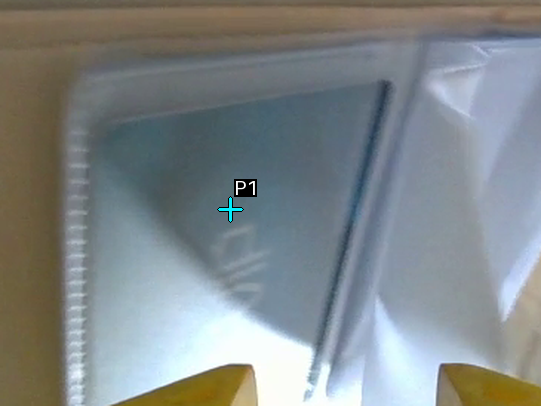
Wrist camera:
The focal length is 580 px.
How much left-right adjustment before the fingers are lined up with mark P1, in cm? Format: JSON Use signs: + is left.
{"left_cm": 2.0}
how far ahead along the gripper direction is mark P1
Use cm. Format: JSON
{"value_cm": 1.9}
